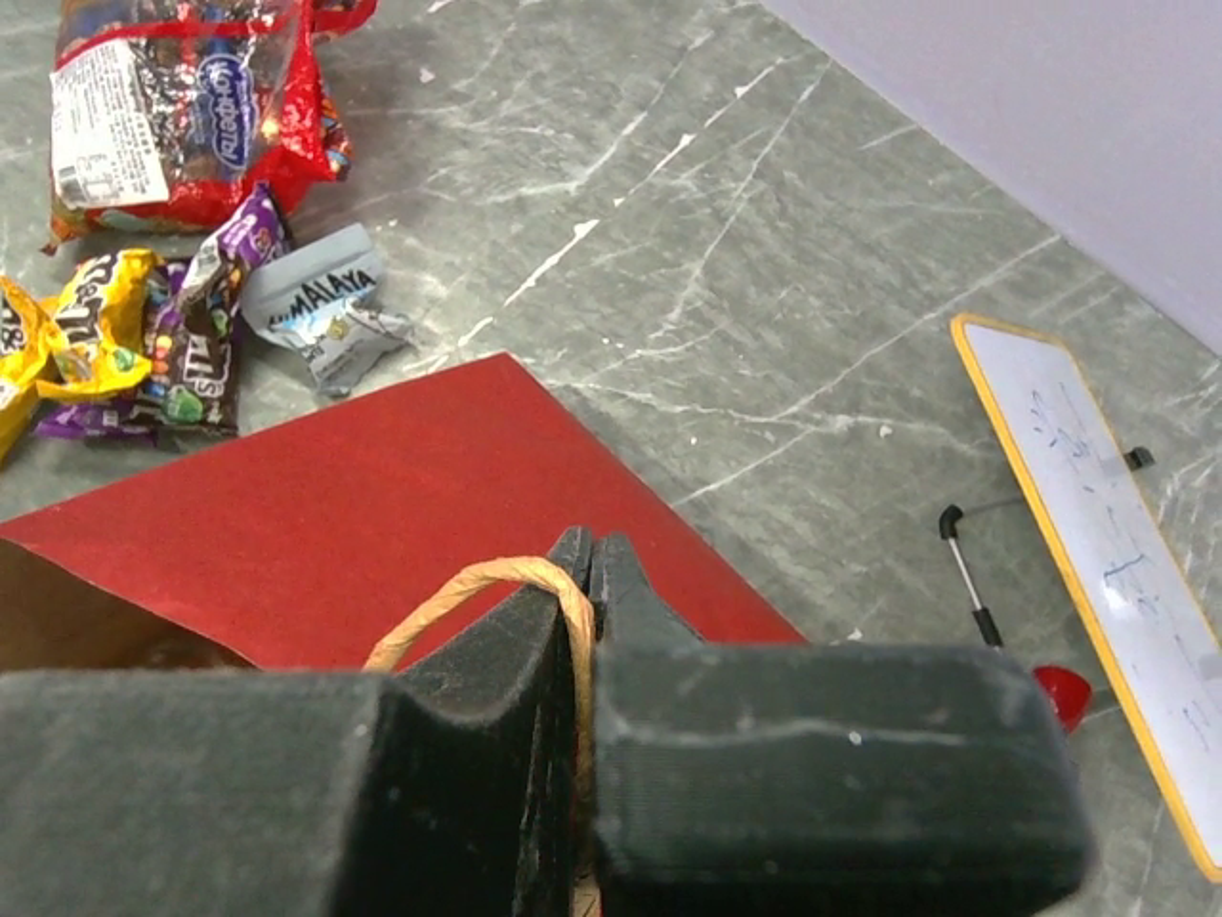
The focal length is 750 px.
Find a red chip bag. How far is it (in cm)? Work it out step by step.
Position in the image: (188, 104)
Edge pixels: (52, 125), (338, 125)
Span in pixels = 338 − 52 = 286 px
True span ≈ 17.6 cm
Depth = focal length × true span ÷ span in pixels = 750 × 17.6 ÷ 286 = 46.2 cm
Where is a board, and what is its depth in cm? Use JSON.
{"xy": [1148, 625], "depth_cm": 41.2}
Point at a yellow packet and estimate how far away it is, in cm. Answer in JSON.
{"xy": [96, 329], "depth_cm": 42.5}
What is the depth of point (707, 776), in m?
0.038
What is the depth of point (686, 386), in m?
0.524
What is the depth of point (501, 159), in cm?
56.1
